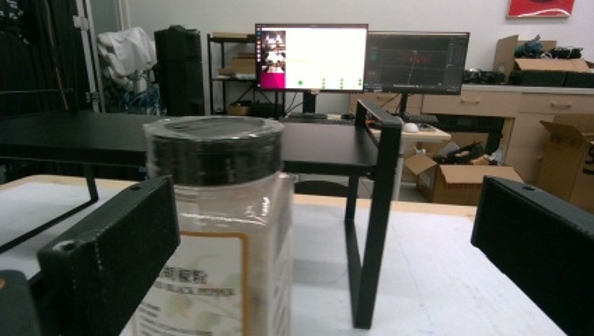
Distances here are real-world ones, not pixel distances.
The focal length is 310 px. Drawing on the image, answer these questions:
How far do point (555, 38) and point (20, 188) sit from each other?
3.58m

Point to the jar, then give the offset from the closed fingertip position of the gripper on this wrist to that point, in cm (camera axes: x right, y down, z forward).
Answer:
[216,224], offset (-4.1, 1.6, 1.0)

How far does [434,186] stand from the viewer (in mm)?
2106

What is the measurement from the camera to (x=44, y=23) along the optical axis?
1116mm

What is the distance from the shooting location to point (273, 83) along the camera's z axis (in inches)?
68.38

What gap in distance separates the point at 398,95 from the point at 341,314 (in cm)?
240.0

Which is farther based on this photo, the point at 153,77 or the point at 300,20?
the point at 300,20

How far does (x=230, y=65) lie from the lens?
3.35 meters

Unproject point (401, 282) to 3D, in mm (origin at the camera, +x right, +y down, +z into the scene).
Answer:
(113, 124, 327)

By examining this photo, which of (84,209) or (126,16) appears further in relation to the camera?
(126,16)

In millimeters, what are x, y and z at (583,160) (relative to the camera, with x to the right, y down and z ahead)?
(1840, -46, 1940)

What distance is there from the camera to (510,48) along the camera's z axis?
249.7 centimetres

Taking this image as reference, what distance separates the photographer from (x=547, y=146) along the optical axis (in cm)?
220.4

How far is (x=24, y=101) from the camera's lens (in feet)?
5.30

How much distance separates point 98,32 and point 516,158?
376.8 cm

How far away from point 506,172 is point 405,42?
1.13m

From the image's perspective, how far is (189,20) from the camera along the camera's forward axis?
10.314ft

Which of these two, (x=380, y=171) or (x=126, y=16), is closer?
(x=380, y=171)
